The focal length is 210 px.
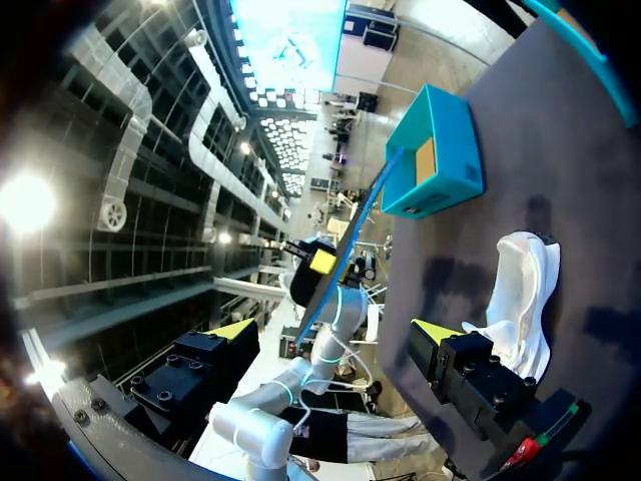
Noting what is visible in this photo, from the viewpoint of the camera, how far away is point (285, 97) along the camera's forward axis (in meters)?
5.645

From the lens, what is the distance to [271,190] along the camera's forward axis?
7.323m

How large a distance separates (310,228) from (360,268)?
3.644 meters

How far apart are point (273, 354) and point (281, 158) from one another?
6397 millimetres

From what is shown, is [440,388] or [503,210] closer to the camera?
[440,388]

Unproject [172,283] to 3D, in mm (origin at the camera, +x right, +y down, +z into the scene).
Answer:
(-4568, 1032, 4613)

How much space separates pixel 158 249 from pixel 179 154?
2.495m

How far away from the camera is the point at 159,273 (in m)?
4.081

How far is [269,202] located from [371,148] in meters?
4.275

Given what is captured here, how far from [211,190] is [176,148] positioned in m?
1.981

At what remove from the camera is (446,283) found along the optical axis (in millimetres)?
513

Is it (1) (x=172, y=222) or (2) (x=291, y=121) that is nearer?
(1) (x=172, y=222)

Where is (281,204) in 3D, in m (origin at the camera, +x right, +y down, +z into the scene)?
(-1.928, -1.522, 7.470)

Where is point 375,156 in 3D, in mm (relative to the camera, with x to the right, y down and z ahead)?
(924, -2049, 4465)

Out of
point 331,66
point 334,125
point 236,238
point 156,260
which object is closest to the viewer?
point 331,66

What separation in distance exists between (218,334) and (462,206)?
1.882 feet

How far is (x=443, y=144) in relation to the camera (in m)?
0.382

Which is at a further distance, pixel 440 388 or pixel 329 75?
pixel 329 75

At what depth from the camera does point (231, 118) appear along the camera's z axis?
5314 millimetres

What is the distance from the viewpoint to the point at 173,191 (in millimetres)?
4173

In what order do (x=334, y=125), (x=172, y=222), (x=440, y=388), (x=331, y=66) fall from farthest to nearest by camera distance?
(x=334, y=125)
(x=172, y=222)
(x=331, y=66)
(x=440, y=388)

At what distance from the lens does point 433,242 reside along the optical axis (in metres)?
0.613

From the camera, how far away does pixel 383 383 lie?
2.376 meters
